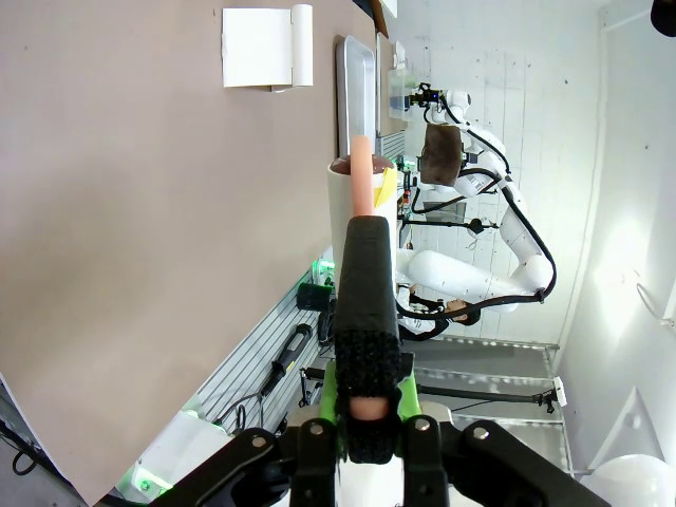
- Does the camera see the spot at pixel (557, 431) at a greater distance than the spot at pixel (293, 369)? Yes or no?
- yes
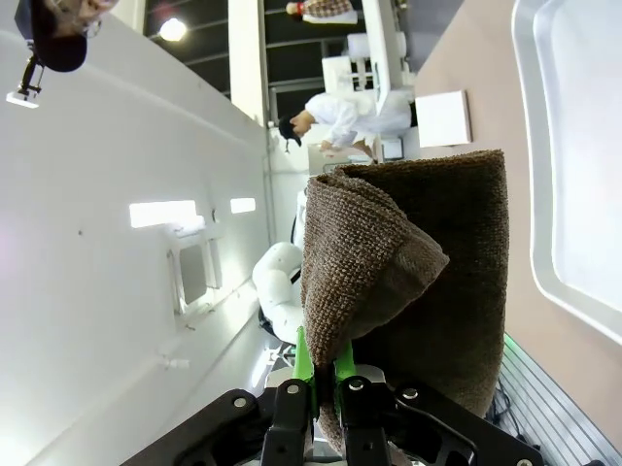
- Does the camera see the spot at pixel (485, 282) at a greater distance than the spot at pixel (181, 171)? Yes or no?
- no
